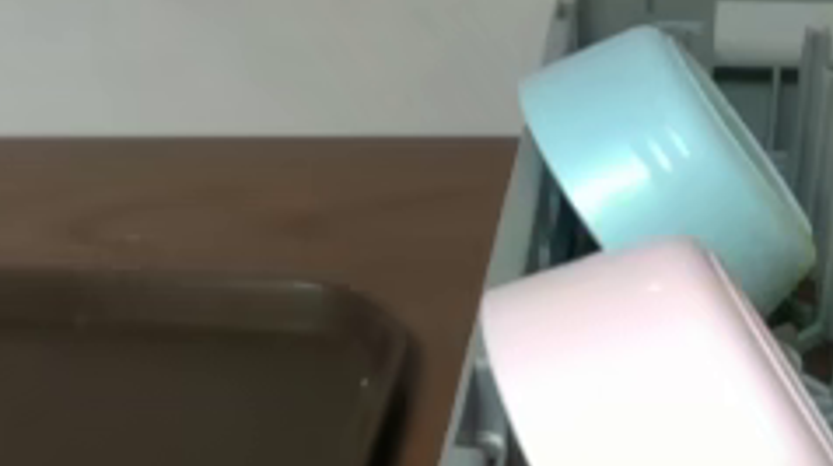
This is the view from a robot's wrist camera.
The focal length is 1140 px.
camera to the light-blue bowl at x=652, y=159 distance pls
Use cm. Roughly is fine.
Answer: 33 cm
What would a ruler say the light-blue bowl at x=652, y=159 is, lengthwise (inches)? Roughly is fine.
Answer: 4 in
